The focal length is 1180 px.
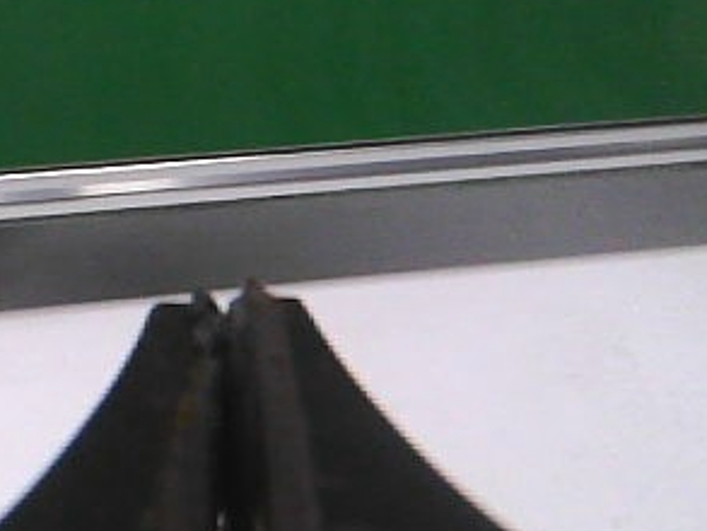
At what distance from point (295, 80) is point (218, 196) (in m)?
0.050

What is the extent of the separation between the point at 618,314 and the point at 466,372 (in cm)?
6.5

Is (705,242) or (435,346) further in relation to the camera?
(705,242)

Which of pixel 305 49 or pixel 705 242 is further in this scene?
pixel 705 242

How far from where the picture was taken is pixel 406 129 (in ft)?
1.292

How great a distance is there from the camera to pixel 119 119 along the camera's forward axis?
0.379 m

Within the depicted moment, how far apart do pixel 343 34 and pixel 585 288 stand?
0.427 ft

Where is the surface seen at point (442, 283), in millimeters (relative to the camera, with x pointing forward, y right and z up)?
(448, 32, -6)

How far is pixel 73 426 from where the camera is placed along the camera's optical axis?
0.389 meters

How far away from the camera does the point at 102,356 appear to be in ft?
1.333

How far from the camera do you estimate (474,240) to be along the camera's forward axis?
0.463 meters

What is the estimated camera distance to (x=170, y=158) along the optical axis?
37.2 cm

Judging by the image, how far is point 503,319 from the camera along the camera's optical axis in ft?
1.449

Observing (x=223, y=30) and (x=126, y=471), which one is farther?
(x=223, y=30)

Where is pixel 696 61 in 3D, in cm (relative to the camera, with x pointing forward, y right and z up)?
(43.4, 12.1, 7.3)

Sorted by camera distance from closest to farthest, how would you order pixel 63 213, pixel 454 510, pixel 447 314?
pixel 454 510
pixel 63 213
pixel 447 314

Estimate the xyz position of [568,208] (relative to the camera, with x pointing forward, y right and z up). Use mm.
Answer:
(479, 84, 23)

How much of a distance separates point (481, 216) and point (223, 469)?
1.206ft

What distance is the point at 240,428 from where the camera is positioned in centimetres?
11.0

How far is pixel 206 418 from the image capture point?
3.92 inches

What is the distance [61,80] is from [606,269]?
21.5 cm

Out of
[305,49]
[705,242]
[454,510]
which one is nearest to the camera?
[454,510]

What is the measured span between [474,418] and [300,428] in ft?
1.070
